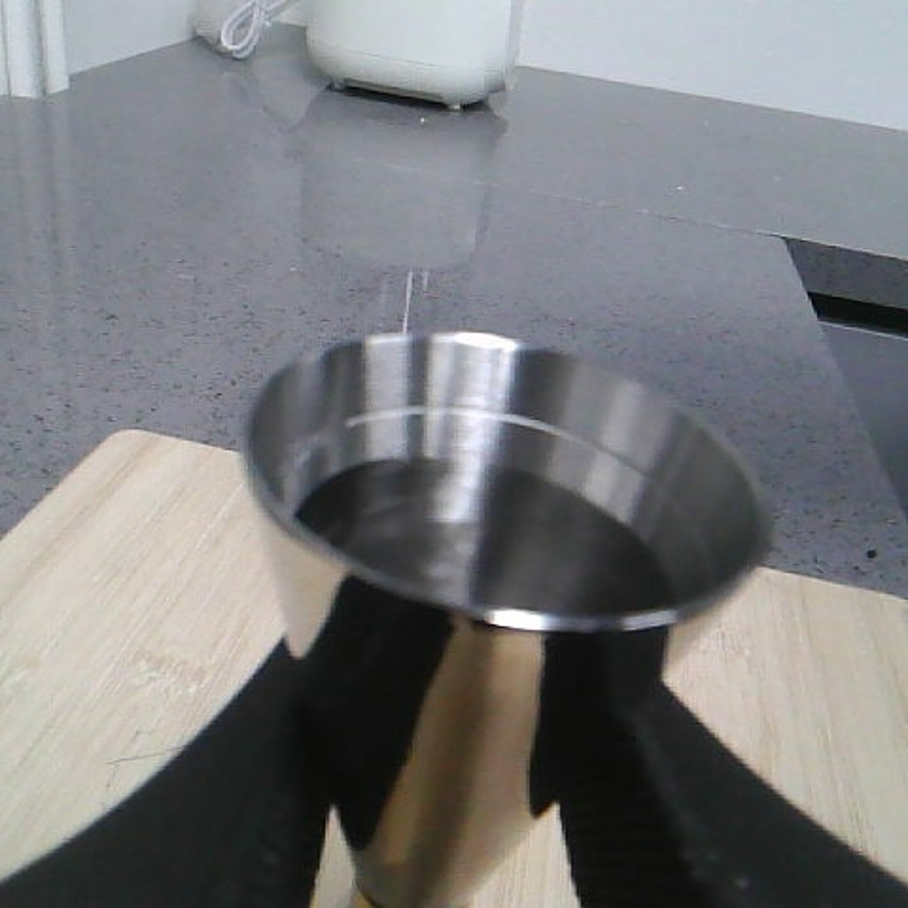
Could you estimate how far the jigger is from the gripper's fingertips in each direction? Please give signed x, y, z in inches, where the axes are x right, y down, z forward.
(0.2, -0.9, -0.4)
